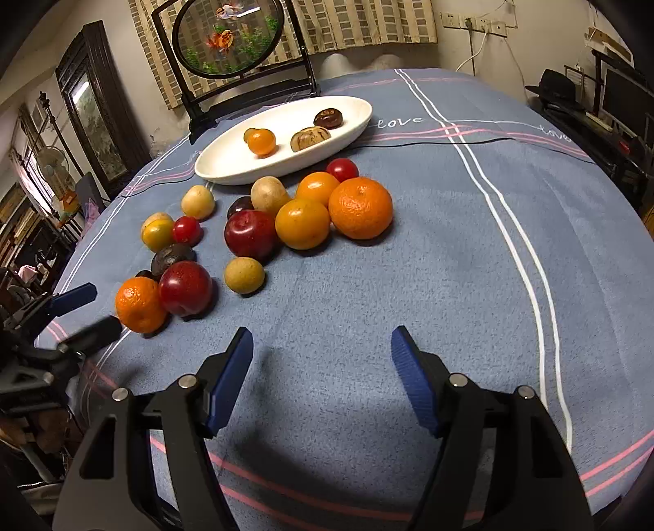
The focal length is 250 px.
The real-world width of the orange located at x=359, y=205 is close to 1.7 inches.
A straight line from the white plate located at x=225, y=161 to the orange located at x=359, y=205 would be 10.9 inches long.
